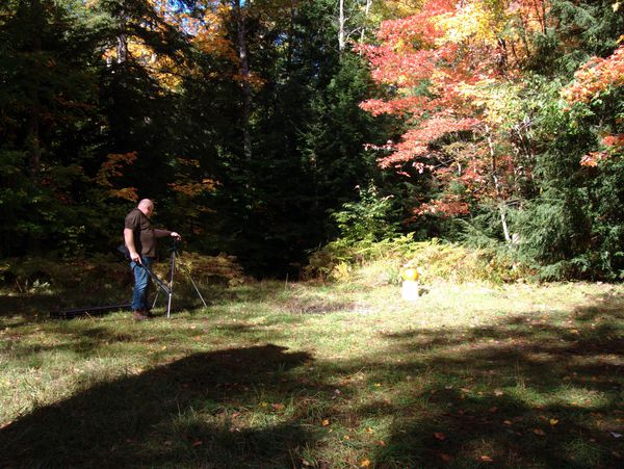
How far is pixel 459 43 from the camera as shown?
36.7 feet

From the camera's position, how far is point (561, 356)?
4668 millimetres

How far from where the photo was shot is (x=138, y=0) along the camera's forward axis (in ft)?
40.0

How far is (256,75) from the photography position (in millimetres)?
19078

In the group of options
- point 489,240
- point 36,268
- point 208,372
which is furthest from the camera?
point 489,240

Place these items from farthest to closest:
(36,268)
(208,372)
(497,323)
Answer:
1. (36,268)
2. (497,323)
3. (208,372)

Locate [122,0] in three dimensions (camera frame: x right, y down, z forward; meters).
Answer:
(-5.29, -6.52, 12.20)

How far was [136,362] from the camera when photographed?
4.34m

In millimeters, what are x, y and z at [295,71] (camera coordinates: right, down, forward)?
(-640, -6485, 17391)

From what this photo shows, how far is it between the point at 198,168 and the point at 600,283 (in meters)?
11.4

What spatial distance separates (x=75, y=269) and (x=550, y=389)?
8.98 metres

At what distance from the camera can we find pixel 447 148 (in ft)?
42.3

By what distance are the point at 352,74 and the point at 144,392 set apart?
14.9 metres

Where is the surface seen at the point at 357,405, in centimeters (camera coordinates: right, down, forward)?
(35, 132, 340)

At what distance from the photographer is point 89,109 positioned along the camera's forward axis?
1091cm

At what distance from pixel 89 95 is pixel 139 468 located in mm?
10181

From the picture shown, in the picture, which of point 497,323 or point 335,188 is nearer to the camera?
point 497,323

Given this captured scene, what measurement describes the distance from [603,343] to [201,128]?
12.2 m

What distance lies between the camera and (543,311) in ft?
23.0

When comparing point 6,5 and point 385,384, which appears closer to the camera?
point 385,384

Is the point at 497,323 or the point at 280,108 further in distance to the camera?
the point at 280,108

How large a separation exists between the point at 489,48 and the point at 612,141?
438 cm

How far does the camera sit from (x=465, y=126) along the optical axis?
11406 mm
